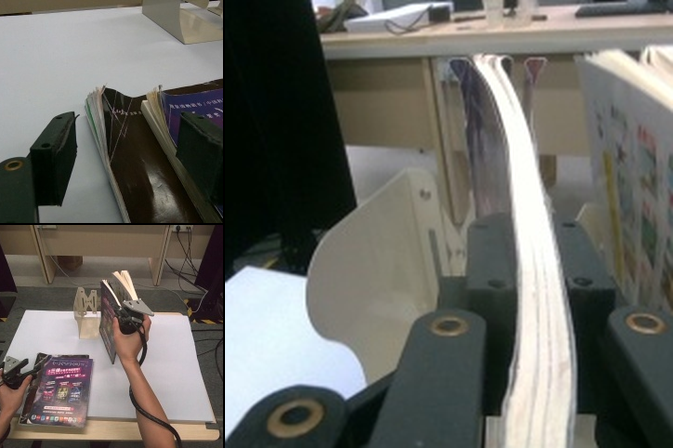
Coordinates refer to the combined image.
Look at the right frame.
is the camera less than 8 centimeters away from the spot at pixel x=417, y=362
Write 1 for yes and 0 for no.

1

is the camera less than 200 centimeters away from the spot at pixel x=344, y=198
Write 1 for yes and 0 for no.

1

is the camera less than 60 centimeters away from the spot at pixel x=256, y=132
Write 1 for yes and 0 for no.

0

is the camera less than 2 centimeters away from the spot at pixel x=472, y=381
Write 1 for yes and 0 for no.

0

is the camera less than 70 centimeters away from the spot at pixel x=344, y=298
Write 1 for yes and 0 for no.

1

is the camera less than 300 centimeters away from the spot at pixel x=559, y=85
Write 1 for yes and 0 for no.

1

